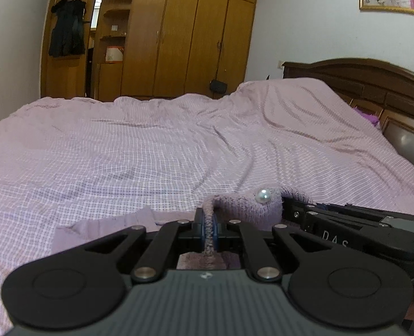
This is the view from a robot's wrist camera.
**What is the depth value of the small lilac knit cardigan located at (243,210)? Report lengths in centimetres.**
Close to 14.9 cm.

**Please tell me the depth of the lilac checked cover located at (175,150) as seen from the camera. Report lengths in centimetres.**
Estimated at 65.6 cm.

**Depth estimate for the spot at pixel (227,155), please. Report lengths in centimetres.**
Estimated at 67.0 cm.

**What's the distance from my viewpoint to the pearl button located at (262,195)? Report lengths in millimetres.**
Depth: 159 mm.

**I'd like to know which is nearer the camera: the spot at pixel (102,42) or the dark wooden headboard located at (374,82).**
The dark wooden headboard located at (374,82) is closer.

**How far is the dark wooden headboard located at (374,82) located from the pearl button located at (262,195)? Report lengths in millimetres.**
1454 mm or so.

